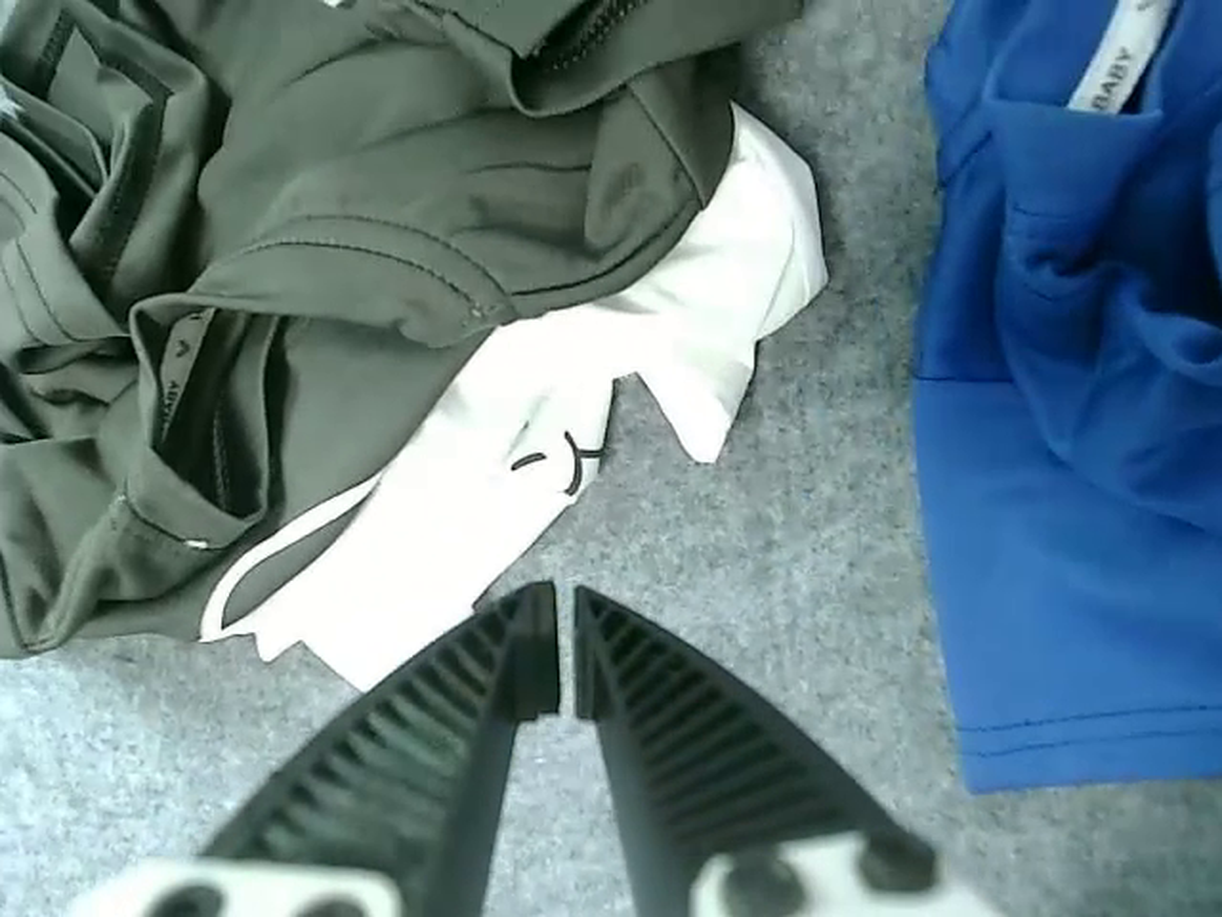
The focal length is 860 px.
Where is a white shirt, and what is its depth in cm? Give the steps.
Pixel: (499, 480)
Edges: (317, 654), (816, 200)
Size in pixels = √((816 − 317)² + (654 − 200)²) = 675 px
Physical size ≈ 18.2 cm
Distance = focal length × physical size / size in pixels = 860 × 18.2 / 675 = 23.2 cm
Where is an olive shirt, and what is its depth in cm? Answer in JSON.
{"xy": [346, 251], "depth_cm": 19.2}
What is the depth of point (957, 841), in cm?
22.2
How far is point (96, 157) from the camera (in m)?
0.25
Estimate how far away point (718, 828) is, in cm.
8.4
